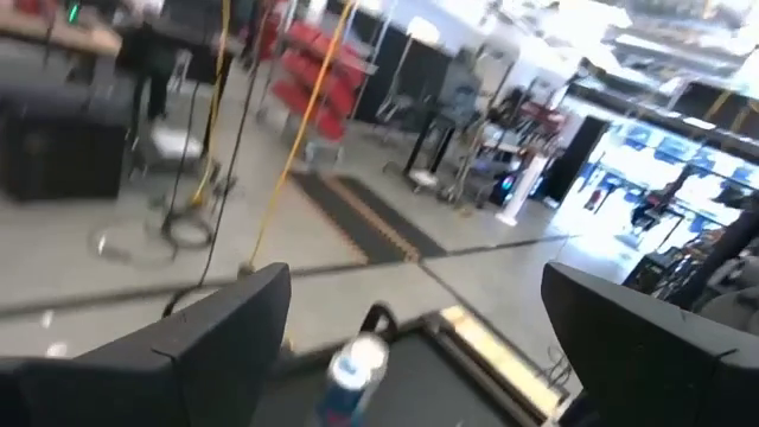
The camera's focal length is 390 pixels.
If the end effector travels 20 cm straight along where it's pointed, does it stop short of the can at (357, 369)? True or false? True
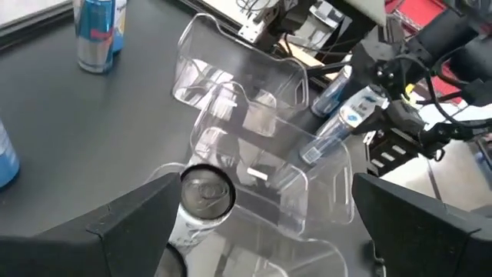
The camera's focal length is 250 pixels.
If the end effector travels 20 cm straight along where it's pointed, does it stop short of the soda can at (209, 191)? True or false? False
